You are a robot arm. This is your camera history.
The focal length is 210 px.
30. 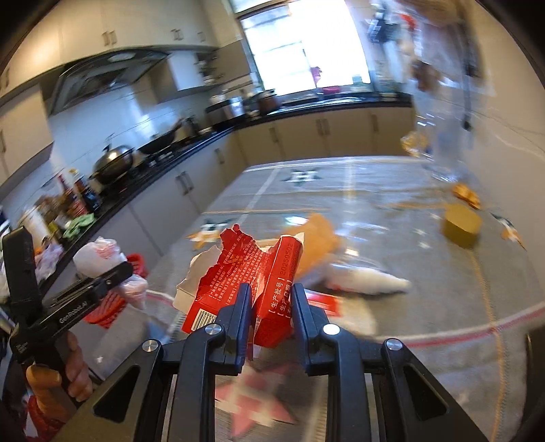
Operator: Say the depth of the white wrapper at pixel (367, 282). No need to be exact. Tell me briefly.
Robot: Roughly 208 millimetres.
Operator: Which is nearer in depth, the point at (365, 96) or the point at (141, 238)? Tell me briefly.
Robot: The point at (141, 238).
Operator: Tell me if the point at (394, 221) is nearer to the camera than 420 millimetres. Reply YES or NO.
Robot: YES.
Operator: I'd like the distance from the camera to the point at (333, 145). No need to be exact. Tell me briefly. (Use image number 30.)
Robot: Approximately 1423 millimetres.
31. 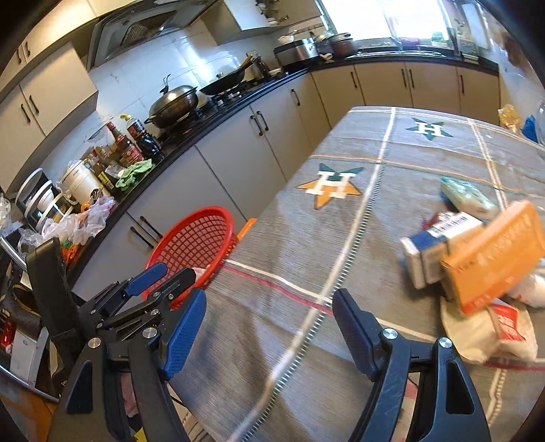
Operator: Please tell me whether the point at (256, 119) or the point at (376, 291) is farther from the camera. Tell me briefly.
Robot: My answer is the point at (256, 119).
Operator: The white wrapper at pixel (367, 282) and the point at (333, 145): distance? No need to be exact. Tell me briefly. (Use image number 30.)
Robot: Looks like 1465 millimetres.
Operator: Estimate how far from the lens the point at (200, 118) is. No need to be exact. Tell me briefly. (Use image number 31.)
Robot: Around 947 millimetres.
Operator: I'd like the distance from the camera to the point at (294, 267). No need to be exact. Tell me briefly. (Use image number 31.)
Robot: I'd say 226 millimetres.
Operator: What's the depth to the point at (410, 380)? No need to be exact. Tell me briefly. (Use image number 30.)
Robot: 46 millimetres.
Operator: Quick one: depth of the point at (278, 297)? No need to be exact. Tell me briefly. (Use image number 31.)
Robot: 208 millimetres.
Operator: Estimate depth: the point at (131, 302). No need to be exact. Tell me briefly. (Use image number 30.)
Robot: 192 millimetres or so.
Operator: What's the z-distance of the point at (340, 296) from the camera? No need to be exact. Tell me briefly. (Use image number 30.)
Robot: Roughly 222 millimetres from the viewpoint.
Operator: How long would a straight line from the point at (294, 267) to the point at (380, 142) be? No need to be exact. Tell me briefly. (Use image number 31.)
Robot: Looks like 284 millimetres.
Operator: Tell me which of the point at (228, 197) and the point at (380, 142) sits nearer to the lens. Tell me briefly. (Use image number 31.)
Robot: The point at (380, 142) sits closer.
